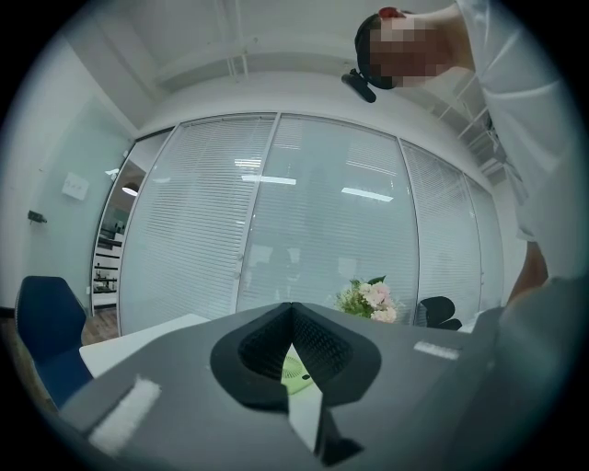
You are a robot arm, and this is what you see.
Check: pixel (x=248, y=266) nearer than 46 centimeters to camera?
No.
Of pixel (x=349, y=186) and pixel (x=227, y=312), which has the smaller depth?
Pixel (x=227, y=312).
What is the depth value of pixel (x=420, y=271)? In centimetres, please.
Around 69.3 centimeters.
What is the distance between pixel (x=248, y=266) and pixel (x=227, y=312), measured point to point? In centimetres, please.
Around 27.1 centimeters.
